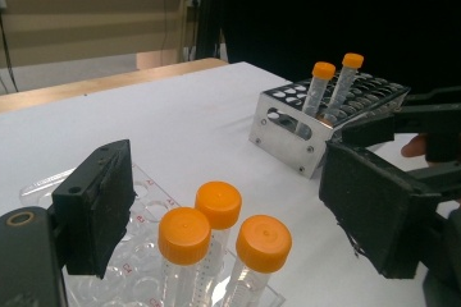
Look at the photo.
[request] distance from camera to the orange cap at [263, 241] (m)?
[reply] 0.107
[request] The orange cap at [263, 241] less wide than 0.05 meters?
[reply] Yes
